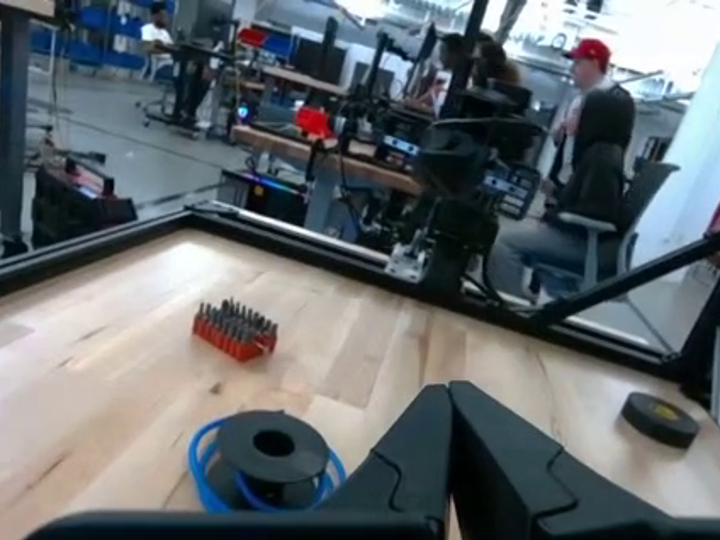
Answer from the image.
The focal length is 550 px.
<question>For someone behind the camera facing the same way, is the red bit holder located at (233, 328) on their left-hand side?
A: yes
B: no</question>
<answer>A</answer>
<question>For someone facing the lens head-on, which arm, right or left, would have to reach across their body to touch the red bit holder located at (233, 328)?
A: left
B: right</question>
<answer>A</answer>
